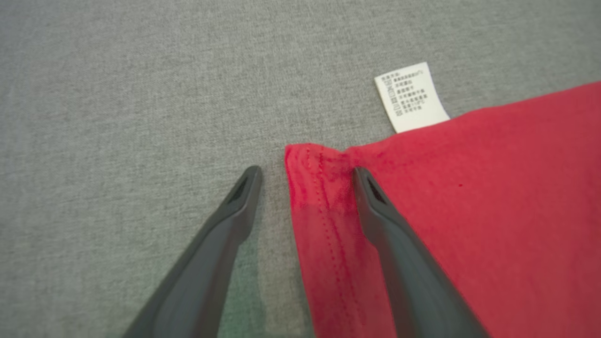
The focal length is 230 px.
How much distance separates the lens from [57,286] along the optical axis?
9.2 centimetres

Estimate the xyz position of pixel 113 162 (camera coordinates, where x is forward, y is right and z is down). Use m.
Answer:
(0.106, -0.088, 0.000)

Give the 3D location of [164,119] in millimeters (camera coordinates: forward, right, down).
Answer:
(112, -67, -21)

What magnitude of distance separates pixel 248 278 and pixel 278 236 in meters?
0.020

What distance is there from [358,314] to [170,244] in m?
0.081

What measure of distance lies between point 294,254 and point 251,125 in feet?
0.200

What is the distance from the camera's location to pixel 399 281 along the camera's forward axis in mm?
62

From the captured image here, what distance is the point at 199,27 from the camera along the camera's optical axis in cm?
12.8

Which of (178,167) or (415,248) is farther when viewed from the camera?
(178,167)

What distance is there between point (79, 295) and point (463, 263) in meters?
0.157

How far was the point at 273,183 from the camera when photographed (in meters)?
0.101

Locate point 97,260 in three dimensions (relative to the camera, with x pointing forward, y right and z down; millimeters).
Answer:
(94, -86, 42)

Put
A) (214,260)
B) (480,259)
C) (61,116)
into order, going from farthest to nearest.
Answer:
(61,116)
(480,259)
(214,260)

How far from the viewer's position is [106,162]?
10.7 cm

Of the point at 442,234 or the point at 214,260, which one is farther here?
the point at 442,234

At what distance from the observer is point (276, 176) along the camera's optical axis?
102 mm

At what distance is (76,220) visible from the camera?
99 mm

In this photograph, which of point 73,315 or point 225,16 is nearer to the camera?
point 73,315

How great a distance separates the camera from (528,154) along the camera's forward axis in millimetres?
99

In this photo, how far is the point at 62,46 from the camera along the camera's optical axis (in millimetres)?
131

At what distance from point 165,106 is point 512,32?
0.631 feet

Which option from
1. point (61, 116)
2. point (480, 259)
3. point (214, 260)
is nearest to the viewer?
point (214, 260)
